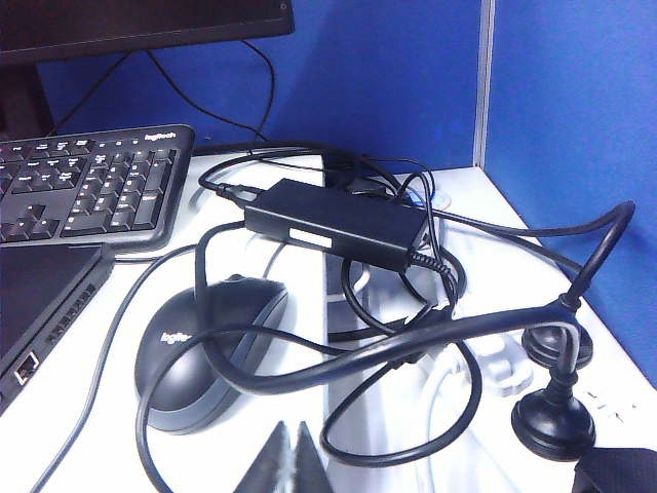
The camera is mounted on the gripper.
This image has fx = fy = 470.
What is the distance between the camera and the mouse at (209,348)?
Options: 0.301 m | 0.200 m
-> 0.200 m
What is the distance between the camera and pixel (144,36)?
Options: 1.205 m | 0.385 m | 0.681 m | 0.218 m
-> 0.385 m
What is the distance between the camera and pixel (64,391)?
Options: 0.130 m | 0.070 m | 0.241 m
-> 0.241 m
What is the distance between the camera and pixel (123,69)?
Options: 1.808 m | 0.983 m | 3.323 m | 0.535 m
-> 0.535 m
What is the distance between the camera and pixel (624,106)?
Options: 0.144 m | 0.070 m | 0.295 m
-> 0.295 m
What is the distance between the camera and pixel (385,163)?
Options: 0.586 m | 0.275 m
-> 0.586 m
